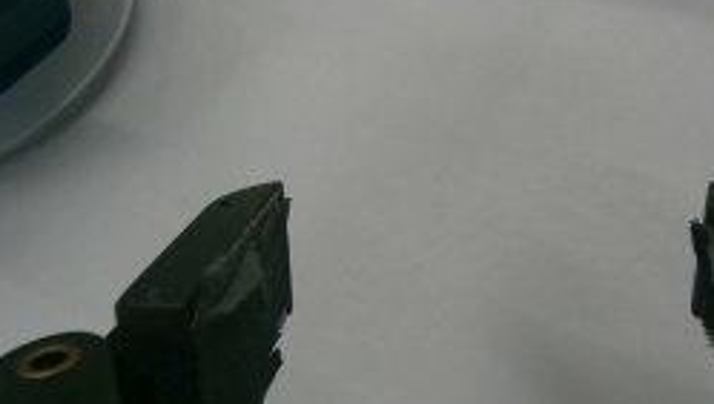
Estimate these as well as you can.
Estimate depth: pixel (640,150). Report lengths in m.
0.157
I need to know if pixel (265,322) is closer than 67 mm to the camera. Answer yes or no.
No
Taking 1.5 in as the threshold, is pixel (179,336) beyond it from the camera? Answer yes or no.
Yes
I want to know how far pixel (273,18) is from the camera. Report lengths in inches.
8.4
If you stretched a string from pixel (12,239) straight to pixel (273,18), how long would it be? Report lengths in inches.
4.0
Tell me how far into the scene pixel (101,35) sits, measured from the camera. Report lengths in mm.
218
